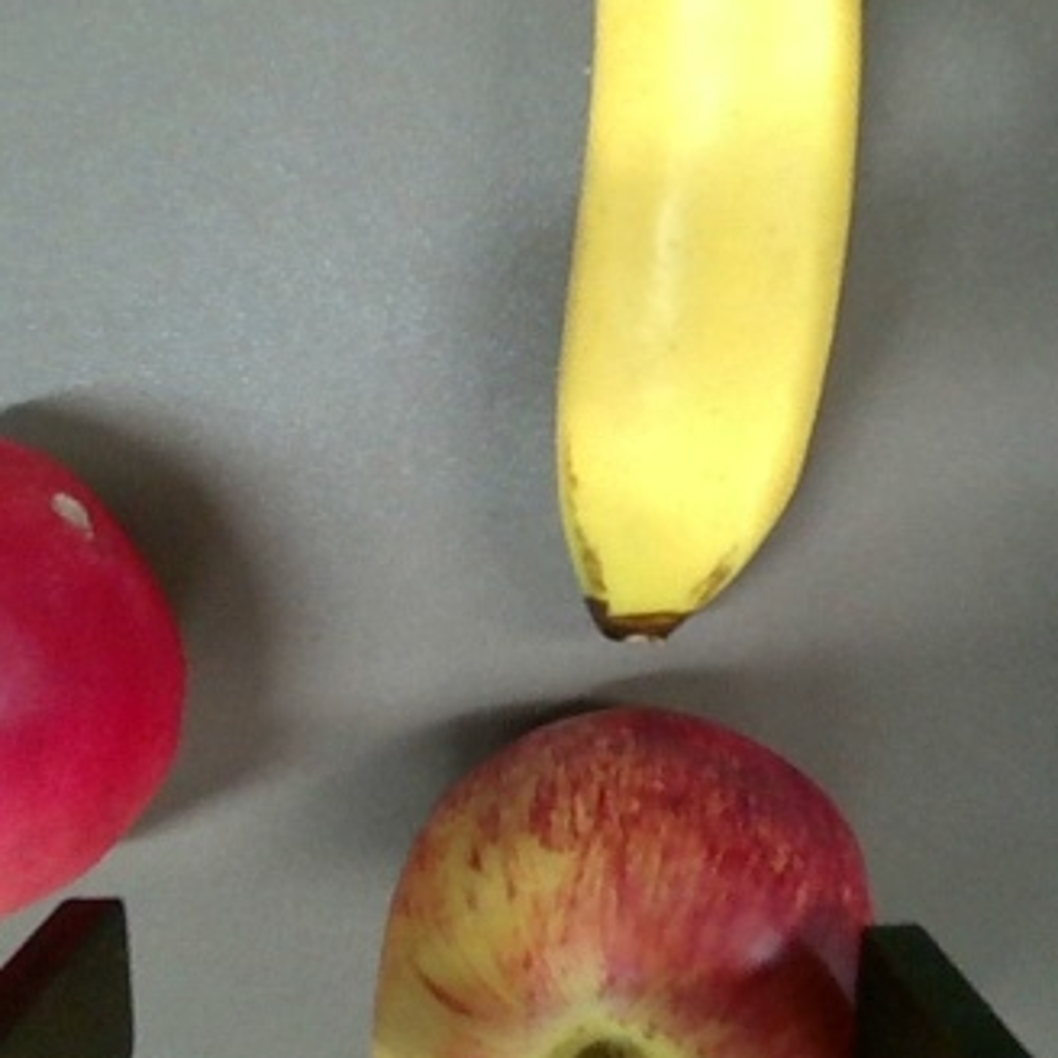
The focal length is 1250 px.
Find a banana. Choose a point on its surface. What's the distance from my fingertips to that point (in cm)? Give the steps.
Where the fingertips would meet: pixel (496, 973), depth ≈ 16.4 cm
Banana: pixel (711, 230), depth ≈ 15.6 cm
Forward = object depth - fingertip depth = 15.6 - 16.4 = -0.8 cm
Right of the fingertips ≈ 2.7 cm
Down from the fingertips ≈ -9.6 cm
Total distance = sqrt(forward^2 + right^2 + down^2) = sqrt((-0.8)^2 + 2.7^2 + (-9.6)^2) = 10.0 cm
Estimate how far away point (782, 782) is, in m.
0.172
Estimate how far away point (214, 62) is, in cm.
19.5
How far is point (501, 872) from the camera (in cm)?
15.5
